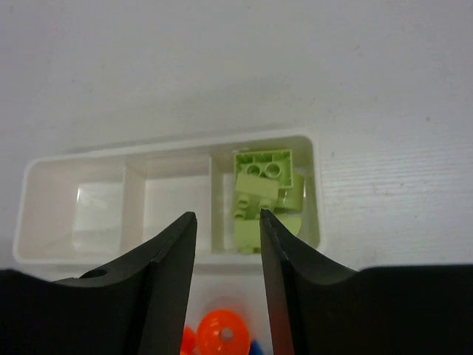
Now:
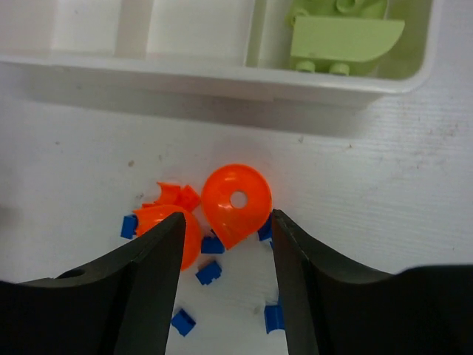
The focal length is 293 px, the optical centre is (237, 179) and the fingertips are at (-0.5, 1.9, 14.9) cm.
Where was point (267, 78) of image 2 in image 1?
[229, 261]
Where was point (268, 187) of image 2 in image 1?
[244, 325]
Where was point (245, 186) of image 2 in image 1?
[228, 325]
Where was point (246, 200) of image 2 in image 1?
[231, 336]
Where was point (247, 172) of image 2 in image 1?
[228, 315]
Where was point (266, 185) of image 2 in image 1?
[242, 323]
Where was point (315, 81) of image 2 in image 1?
[255, 260]
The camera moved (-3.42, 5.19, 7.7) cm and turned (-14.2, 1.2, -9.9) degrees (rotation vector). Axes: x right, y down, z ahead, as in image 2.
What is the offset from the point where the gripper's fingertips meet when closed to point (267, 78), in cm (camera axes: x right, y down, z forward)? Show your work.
In image 1: (229, 261)
Lens distortion: small
With the camera's turn undone = (229, 261) rotated by (14.2, -1.2, 9.9) degrees = (216, 184)
Disparity in y = 184 - 78 = 106 px
Pixels from centre = 184 - 179 = 5 px
Depth = (focal length * move down - pixels from centre * move ahead) / disparity = (293 * 5.19 - 5 * 7.7) / 106 = (1520.67 - 38.5) / 106 = 1482.17 / 106 = 14.0 cm
Right of the camera = (x - centre x) * depth / focal length = (267 - 237) * 14.0 / 293 = 1.4 cm
Down from the camera = (y - centre y) * depth / focal length = (78 - 179) * 14.0 / 293 = -4.8 cm
Offset = (right, down, depth) - fingertips = (1.4, -4.8, 14.0) - (-0.5, 1.9, 14.9) = (1.9, -6.7, -0.9) cm
Between the fingers? no
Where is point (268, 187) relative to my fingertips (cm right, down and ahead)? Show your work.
In image 1: (244, 325)
Lens distortion: small
With the camera's turn undone = (244, 325) rotated by (14.2, -1.2, 9.9) degrees = (220, 242)
Disparity in y = 242 - 187 = 55 px
Pixels from centre = 242 - 179 = 63 px
Depth = (focal length * move down - pixels from centre * move ahead) / disparity = (293 * 5.19 - 63 * 7.7) / 55 = (1520.67 - 485.1) / 55 = 1035.57 / 55 = 18.8 cm
Right of the camera = (x - centre x) * depth / focal length = (268 - 237) * 18.8 / 293 = 2.0 cm
Down from the camera = (y - centre y) * depth / focal length = (187 - 179) * 18.8 / 293 = 0.5 cm
Offset = (right, down, depth) - fingertips = (2.0, 0.5, 18.8) - (-0.5, 1.9, 14.9) = (2.5, -1.4, 3.9) cm
Between the fingers? no
